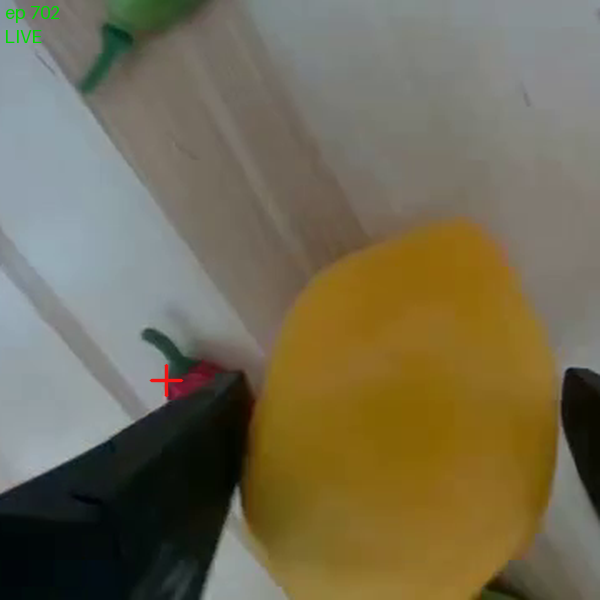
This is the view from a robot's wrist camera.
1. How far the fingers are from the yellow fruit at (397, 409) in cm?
approx. 3.1 cm
